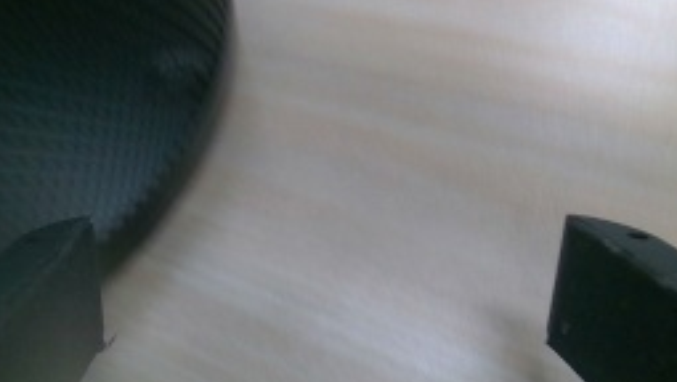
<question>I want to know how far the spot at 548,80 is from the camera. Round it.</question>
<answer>15 centimetres</answer>
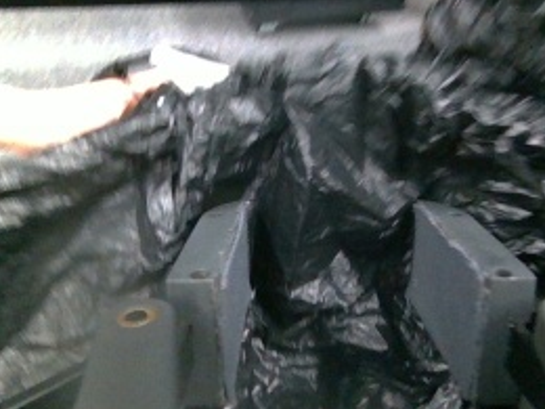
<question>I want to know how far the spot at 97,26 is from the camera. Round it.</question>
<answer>138 centimetres</answer>
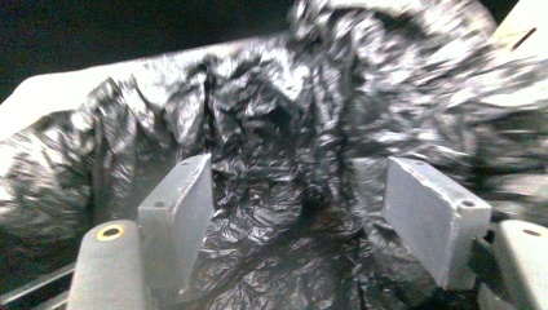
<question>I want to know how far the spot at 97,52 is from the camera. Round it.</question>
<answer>114 centimetres</answer>
